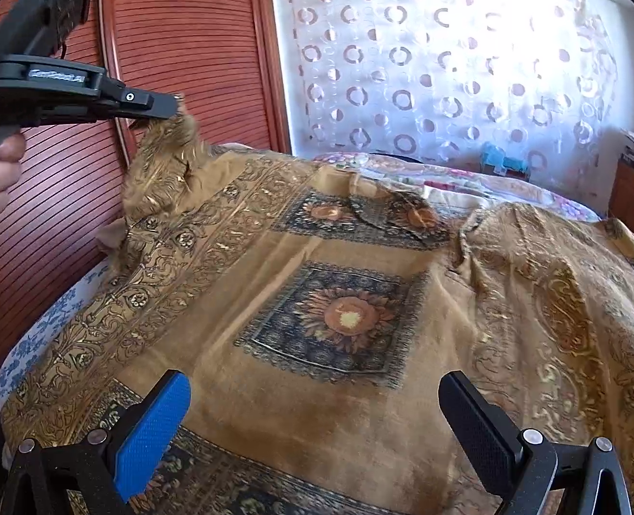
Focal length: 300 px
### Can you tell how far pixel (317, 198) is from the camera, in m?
Approximately 0.366 m.

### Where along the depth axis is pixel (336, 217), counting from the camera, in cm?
It's about 33.1 cm away.

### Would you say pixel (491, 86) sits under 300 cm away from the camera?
yes

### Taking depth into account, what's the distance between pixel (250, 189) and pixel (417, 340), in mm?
It's about 264 mm.

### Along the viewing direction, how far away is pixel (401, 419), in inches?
That's 5.5 in.

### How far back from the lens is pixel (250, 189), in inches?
It's about 13.9 in away.

